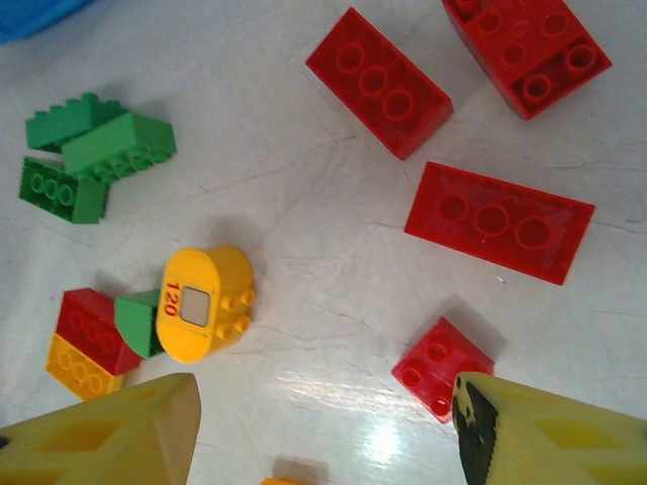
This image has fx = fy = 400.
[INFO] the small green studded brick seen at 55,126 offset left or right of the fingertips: 6.7 in left.
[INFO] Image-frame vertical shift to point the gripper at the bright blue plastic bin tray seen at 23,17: Up.
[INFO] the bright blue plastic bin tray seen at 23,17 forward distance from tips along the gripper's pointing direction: 9.0 in.
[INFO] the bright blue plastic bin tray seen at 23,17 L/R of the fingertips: Left.
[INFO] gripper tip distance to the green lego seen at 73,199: 9.6 in.
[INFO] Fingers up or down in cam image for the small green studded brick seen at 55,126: Up.
